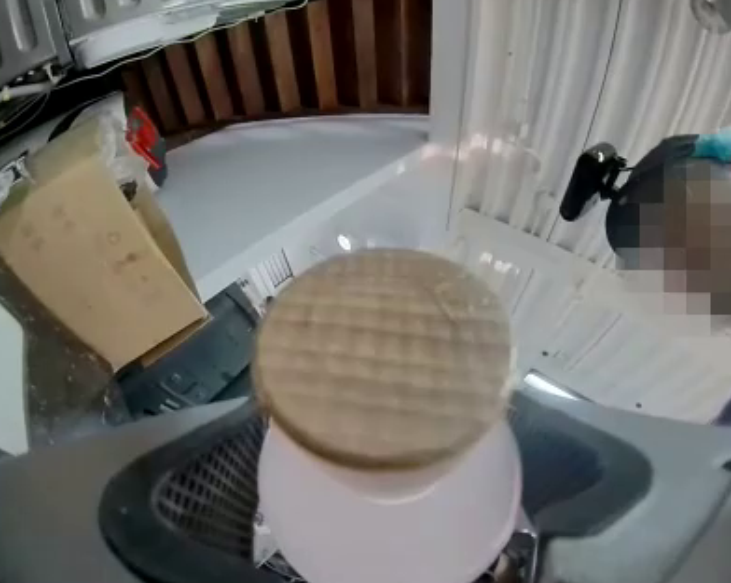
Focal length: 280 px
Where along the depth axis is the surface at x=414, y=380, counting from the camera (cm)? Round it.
Approx. 5 cm.
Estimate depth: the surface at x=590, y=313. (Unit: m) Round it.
Approx. 1.76 m.
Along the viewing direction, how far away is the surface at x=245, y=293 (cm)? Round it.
Approx. 127 cm.
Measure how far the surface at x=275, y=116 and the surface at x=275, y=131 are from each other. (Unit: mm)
Approx. 263 mm.
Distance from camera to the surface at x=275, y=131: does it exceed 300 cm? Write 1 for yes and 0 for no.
0
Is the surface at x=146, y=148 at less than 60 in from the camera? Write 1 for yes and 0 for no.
1
